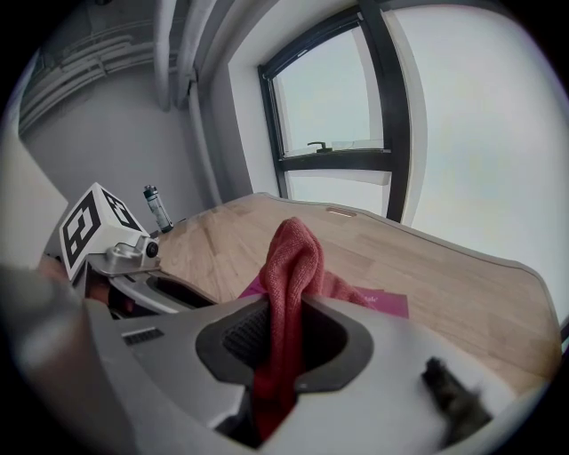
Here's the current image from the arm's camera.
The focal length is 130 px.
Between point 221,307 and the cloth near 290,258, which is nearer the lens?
Point 221,307 is nearer.
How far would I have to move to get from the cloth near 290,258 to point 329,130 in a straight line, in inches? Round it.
Close to 37 in.
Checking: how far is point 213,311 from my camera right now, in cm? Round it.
Approximately 6 cm.
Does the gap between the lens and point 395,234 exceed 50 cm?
No
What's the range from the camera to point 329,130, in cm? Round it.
About 72 cm.
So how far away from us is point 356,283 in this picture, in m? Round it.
0.19 m or so.
